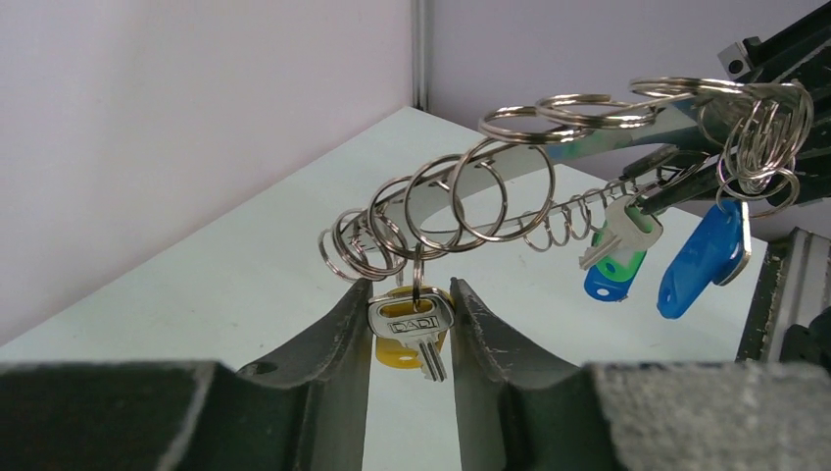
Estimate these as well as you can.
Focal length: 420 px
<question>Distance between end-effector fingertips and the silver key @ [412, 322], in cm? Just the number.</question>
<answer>2.6</answer>
